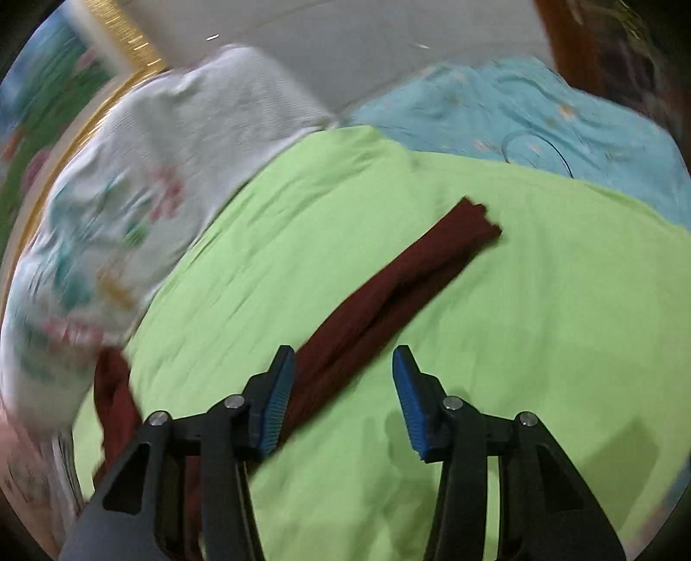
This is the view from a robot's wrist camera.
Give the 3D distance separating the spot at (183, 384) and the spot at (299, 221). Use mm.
292 millimeters
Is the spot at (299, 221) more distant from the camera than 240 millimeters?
Yes
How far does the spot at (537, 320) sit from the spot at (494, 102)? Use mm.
591 millimeters
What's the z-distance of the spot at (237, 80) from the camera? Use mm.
427 millimeters
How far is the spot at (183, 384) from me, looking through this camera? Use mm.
311 millimeters
